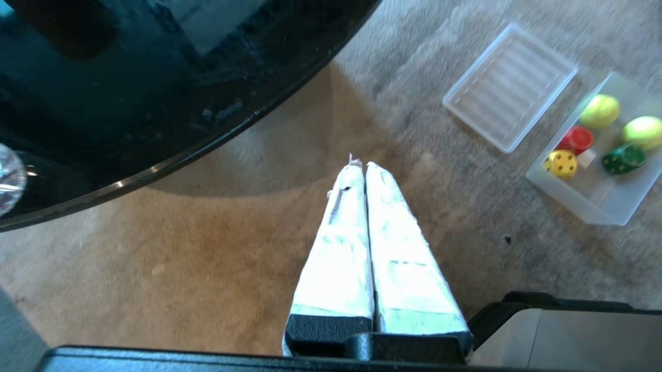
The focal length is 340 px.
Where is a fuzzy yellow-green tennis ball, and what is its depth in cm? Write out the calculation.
Pixel: (598, 117)
Edge pixels: (589, 104), (613, 121)
Apparent size = √((613 − 589)² + (121 − 104)²) = 29 px
Actual size ≈ 6.2 cm
Distance from the camera = focal length × actual size / apparent size = 340 × 6.2 / 29 = 72.7 cm
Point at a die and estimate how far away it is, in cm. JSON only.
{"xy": [559, 164], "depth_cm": 65.0}
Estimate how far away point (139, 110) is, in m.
0.263
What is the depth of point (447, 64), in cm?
75.9
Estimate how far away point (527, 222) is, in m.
0.682
